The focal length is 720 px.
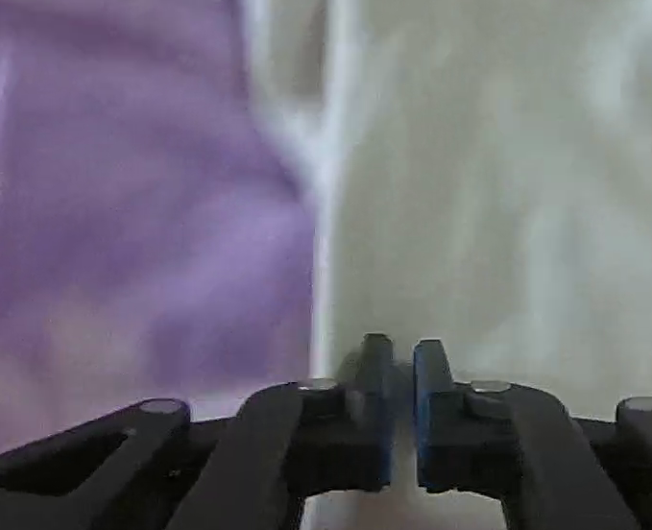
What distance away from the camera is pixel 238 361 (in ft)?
0.571

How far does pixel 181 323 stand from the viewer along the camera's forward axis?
0.179m

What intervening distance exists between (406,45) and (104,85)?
0.101 meters

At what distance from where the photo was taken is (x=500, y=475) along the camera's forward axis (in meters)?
0.099

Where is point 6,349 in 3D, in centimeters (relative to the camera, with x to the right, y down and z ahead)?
(-7.7, 2.1, 15.9)

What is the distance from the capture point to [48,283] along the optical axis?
0.574 feet

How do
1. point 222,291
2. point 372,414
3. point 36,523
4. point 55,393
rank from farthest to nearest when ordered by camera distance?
1. point 222,291
2. point 55,393
3. point 372,414
4. point 36,523

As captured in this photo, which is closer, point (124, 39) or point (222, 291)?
point (222, 291)

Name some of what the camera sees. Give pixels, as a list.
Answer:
- white T-shirt (646, 122)

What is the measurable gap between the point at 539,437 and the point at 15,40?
0.694ft

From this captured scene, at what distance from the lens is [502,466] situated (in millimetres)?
98

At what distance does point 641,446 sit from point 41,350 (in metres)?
0.134

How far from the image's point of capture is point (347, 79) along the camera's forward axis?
20.8cm

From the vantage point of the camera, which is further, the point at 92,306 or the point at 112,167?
the point at 112,167

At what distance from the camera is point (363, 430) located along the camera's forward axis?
4.03 inches

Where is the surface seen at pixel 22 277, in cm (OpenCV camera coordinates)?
(-7.8, 0.5, 17.2)

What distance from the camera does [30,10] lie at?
22.8 centimetres

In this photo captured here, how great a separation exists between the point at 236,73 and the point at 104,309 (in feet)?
0.345
